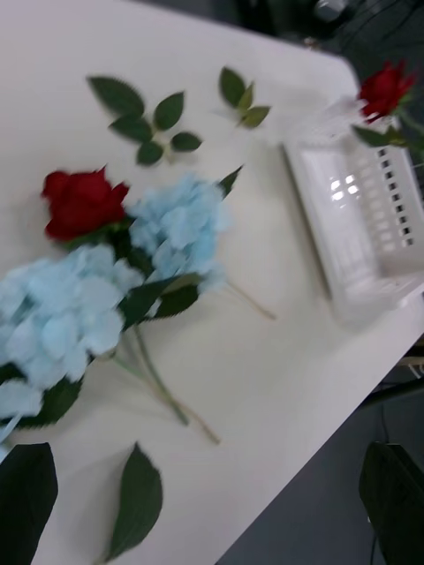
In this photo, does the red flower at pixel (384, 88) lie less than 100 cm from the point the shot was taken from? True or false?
True
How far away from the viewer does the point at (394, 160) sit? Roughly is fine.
72 cm
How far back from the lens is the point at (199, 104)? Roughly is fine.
53 cm
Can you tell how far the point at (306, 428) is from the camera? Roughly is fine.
55 cm
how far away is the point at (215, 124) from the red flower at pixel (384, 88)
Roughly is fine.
28 cm
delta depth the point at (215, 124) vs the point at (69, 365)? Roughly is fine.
29 cm
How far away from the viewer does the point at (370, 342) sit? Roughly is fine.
71 cm
